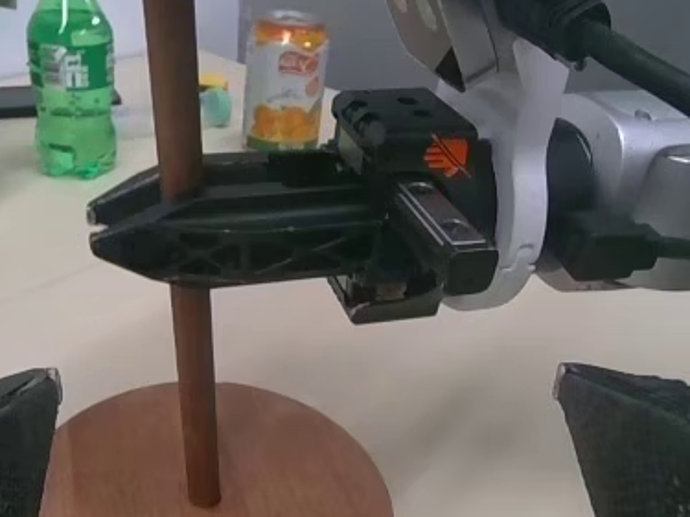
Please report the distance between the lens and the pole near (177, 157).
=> The pole near (177, 157) has a depth from the camera of 17.3 cm.
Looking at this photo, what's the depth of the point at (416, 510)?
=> The point at (416, 510) appears at a camera distance of 27.8 cm.
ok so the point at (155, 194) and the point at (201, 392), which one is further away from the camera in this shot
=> Between the point at (155, 194) and the point at (201, 392), the one lying at greater depth is the point at (201, 392).
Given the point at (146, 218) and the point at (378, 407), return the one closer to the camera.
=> The point at (146, 218) and the point at (378, 407) differ in depth, and the closer of them is the point at (146, 218).
